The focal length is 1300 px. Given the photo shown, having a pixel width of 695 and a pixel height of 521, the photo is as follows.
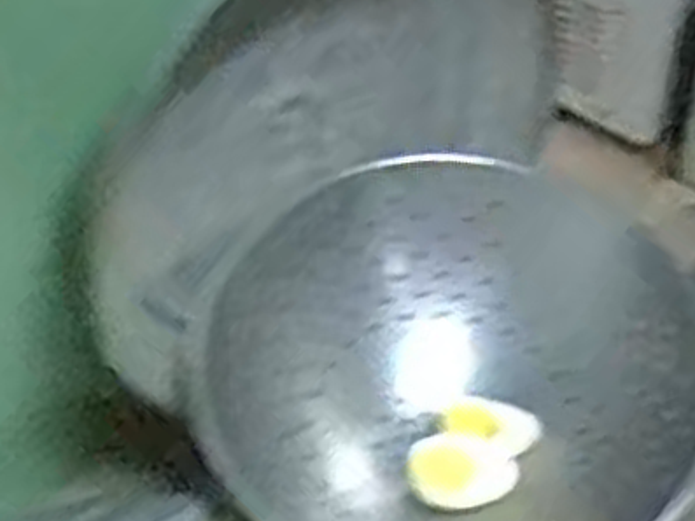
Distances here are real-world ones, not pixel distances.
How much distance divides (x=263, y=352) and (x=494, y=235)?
13.4 cm

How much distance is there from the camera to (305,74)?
23.53 inches

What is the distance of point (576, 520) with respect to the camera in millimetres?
609

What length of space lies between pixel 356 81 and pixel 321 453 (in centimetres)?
17.8

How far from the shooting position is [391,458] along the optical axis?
63.4 centimetres

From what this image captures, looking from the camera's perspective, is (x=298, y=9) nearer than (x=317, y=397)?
Yes

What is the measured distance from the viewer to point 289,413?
610 mm

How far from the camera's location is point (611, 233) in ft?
2.091

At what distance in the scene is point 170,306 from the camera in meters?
0.605

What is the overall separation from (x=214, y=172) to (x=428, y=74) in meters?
0.126

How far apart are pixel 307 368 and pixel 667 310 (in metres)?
0.177

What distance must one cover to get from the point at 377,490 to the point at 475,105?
0.209 metres

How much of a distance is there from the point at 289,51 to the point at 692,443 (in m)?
0.254

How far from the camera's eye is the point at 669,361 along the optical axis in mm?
621

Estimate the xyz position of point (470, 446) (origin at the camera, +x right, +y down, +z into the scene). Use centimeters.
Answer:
(6.0, 9.2, 63.7)

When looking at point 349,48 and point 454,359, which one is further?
point 454,359

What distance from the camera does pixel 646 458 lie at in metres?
0.611

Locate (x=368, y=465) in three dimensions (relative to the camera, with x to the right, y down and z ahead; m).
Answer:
(0.010, 0.099, 0.622)

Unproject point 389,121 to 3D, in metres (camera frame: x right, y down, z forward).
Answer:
(0.021, -0.070, 0.651)

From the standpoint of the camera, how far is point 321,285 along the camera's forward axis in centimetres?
65.2
